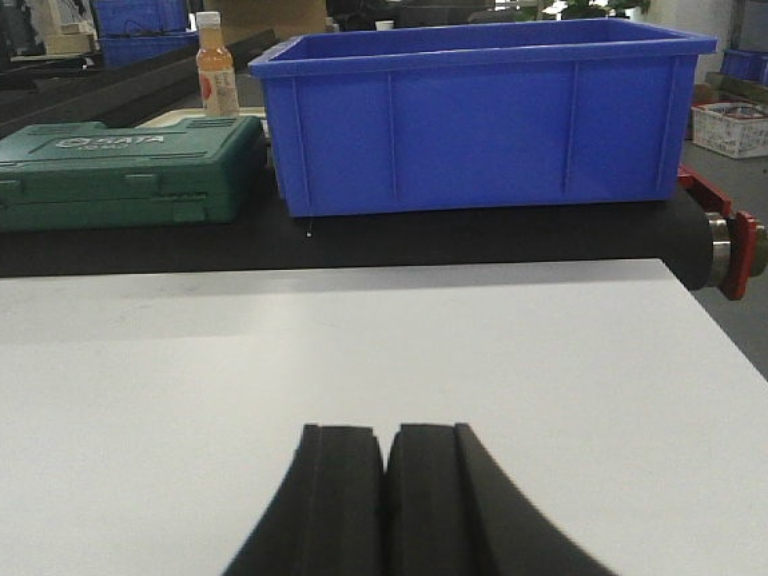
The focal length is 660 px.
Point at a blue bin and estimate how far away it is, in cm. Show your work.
Position in the image: (537, 111)
Edges: (270, 125), (688, 106)
Apparent span = sqrt((688 - 270)**2 + (125 - 106)**2) = 418 px
True span ~ 44.0 cm
Distance from the camera = focal length * true span / apparent span = 660 * 44.0 / 418 = 69.5 cm
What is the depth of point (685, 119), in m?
0.70
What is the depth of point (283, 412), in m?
0.49
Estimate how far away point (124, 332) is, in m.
0.62
